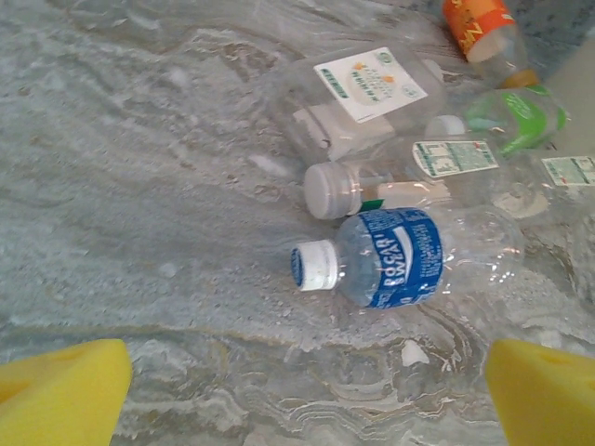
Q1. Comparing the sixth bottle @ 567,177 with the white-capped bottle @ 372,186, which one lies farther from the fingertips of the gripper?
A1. The sixth bottle

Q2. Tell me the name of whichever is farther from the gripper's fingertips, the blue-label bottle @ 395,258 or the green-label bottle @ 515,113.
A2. The green-label bottle

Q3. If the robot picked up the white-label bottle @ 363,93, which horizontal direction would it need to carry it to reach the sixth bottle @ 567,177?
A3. Right

